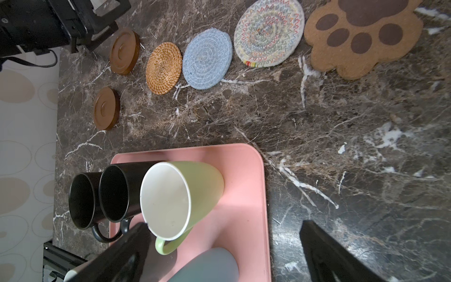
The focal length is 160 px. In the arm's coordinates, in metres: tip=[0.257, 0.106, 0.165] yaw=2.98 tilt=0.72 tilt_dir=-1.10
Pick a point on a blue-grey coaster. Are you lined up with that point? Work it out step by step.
Blue-grey coaster: pixel (207, 57)
Going straight down, the gripper lands at: (272, 185)
Offset right in the image ≈ -0.107 m
Offset up in the image ≈ 0.209 m
Image right, in the arm's axes = (cos(yaw), sin(yaw)) = (cos(2.98), sin(2.98)) = (-0.987, 0.161)
Image up, in the arm's axes = (-sin(yaw), cos(yaw)) = (-0.161, -0.987)
Move = offset right · image right + offset up · image up = -0.107 · (-0.987, 0.161) + 0.209 · (-0.161, -0.987) = (0.072, -0.224) m
Target = tip + move = (0.257, 0.106) + (0.072, -0.224) = (0.329, -0.118) m
Distance to move = √(0.072² + (-0.224)²) = 0.235 m
Lined up (within 0.02 m)? 0.235 ≥ 0.02, so no
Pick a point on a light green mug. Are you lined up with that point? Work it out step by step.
Light green mug: pixel (180, 189)
Going straight down, the gripper lands at: (272, 185)
Offset right in the image ≈ -0.124 m
Offset up in the image ≈ -0.006 m
Image right, in the arm's axes = (cos(yaw), sin(yaw)) = (cos(2.98), sin(2.98)) = (-0.987, 0.161)
Image up, in the arm's axes = (-sin(yaw), cos(yaw)) = (-0.161, -0.987)
Move = offset right · image right + offset up · image up = -0.124 · (-0.987, 0.161) + (-0.006) · (-0.161, -0.987) = (0.123, -0.014) m
Target = tip + move = (0.257, 0.106) + (0.123, -0.014) = (0.380, 0.092) m
Distance to move = √(0.123² + (-0.014)²) = 0.124 m
Lined up (within 0.02 m)? 0.124 ≥ 0.02, so no
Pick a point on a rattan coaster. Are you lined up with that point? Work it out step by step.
Rattan coaster: pixel (163, 71)
Going straight down, the gripper lands at: (272, 185)
Offset right in the image ≈ -0.214 m
Offset up in the image ≈ 0.209 m
Image right, in the arm's axes = (cos(yaw), sin(yaw)) = (cos(2.98), sin(2.98)) = (-0.987, 0.161)
Image up, in the arm's axes = (-sin(yaw), cos(yaw)) = (-0.161, -0.987)
Move = offset right · image right + offset up · image up = -0.214 · (-0.987, 0.161) + 0.209 · (-0.161, -0.987) = (0.178, -0.241) m
Target = tip + move = (0.257, 0.106) + (0.178, -0.241) = (0.435, -0.135) m
Distance to move = √(0.178² + (-0.241)²) = 0.300 m
Lined up (within 0.02 m)? 0.300 ≥ 0.02, so no
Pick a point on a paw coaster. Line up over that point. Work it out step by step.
Paw coaster: pixel (357, 33)
Going straight down, the gripper lands at: (272, 185)
Offset right in the image ≈ 0.110 m
Offset up in the image ≈ 0.179 m
Image right, in the arm's axes = (cos(yaw), sin(yaw)) = (cos(2.98), sin(2.98)) = (-0.987, 0.161)
Image up, in the arm's axes = (-sin(yaw), cos(yaw)) = (-0.161, -0.987)
Move = offset right · image right + offset up · image up = 0.110 · (-0.987, 0.161) + 0.179 · (-0.161, -0.987) = (-0.137, -0.159) m
Target = tip + move = (0.257, 0.106) + (-0.137, -0.159) = (0.120, -0.053) m
Distance to move = √((-0.137)² + (-0.159)²) = 0.210 m
Lined up before moving (within 0.02 m)? 0.210 ≥ 0.02, so no
